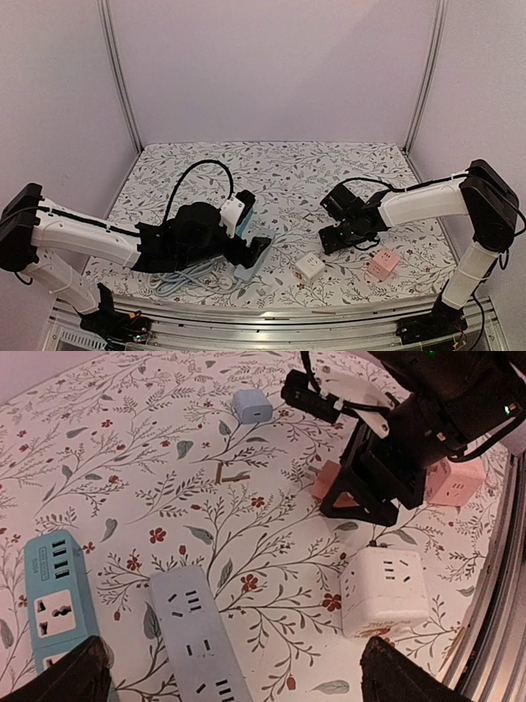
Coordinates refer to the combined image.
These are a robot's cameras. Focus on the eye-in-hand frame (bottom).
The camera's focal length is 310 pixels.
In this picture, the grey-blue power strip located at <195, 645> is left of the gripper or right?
Going by the photo, left.
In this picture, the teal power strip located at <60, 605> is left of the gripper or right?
Going by the photo, left.
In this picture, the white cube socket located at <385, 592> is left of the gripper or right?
Going by the photo, right.
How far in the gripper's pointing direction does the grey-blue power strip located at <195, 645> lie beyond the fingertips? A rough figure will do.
7 centimeters from the fingertips.
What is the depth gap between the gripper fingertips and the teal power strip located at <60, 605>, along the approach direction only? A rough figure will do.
Approx. 9 centimeters.
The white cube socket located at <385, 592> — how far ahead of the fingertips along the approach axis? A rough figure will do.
Around 9 centimeters to go.
